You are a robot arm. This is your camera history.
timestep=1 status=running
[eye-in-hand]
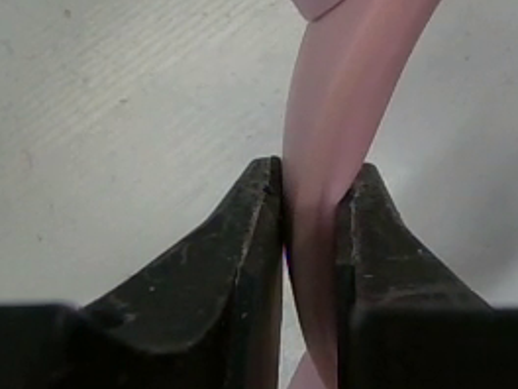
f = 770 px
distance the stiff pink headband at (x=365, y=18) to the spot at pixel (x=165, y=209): 19.9 cm
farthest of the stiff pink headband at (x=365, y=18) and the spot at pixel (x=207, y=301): The stiff pink headband at (x=365, y=18)
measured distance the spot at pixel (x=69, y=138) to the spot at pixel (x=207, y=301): 21.8 cm
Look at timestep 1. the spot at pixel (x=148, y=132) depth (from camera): 29.5 cm
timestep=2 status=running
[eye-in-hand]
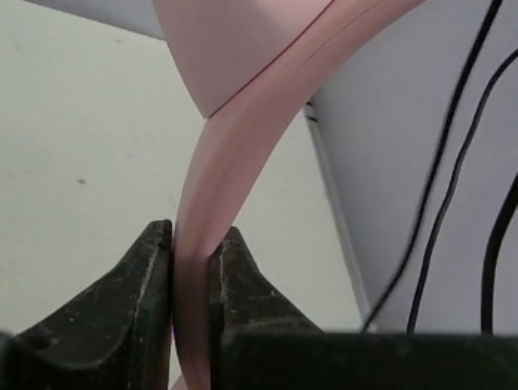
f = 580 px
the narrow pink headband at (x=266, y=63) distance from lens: 10.4 cm
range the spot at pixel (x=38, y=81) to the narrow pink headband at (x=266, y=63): 56.9 cm
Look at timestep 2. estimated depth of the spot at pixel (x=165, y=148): 69.7 cm
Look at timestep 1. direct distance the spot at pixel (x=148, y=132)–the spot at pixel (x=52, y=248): 5.3 cm
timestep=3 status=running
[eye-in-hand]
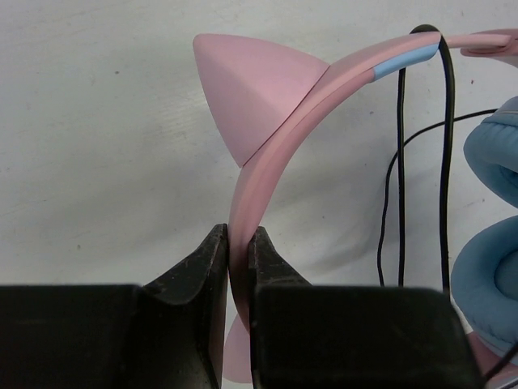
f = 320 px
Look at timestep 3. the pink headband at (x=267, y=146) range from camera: 10.8 cm
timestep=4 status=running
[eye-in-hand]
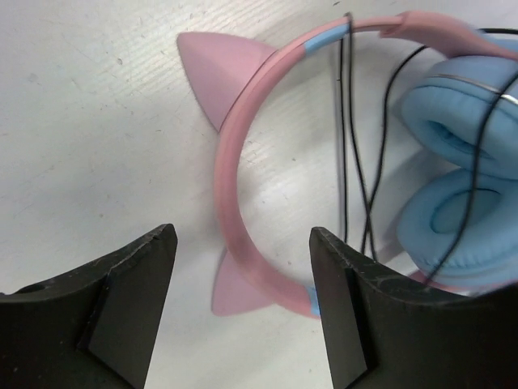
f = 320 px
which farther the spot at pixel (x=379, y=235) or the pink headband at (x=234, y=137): The spot at pixel (x=379, y=235)
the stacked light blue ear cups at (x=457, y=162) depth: 18.6 cm
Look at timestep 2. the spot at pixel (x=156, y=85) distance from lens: 72.9 cm
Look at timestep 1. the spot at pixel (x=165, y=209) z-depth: 29.6 cm
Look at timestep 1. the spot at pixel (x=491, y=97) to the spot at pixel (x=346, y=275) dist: 24.8 cm
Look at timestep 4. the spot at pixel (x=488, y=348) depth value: 4.1 cm
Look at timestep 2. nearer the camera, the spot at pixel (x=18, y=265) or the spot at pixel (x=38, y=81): The spot at pixel (x=18, y=265)
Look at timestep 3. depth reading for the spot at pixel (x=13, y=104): 20.7 cm
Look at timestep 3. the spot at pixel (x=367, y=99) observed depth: 25.0 cm
